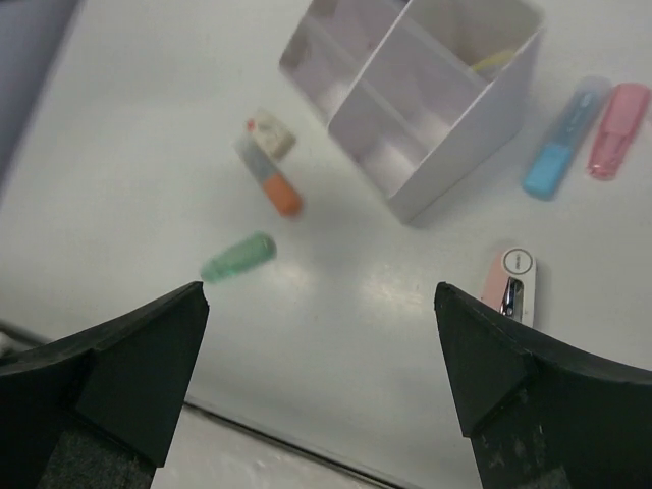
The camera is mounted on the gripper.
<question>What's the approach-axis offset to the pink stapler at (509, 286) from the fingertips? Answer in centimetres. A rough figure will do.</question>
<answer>9 centimetres in the pointing direction.</answer>
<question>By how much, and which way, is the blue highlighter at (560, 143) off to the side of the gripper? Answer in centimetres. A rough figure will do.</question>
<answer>About 20 centimetres right, I think.</answer>
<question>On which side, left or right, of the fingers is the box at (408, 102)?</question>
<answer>It's right for the box at (408, 102).</answer>
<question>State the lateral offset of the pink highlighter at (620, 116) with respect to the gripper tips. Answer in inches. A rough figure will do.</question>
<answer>I'd say 10 inches right.</answer>
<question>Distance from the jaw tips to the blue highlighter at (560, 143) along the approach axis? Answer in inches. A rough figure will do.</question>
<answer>Around 8 inches to go.</answer>
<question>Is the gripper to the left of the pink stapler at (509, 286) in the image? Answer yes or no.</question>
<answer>yes</answer>
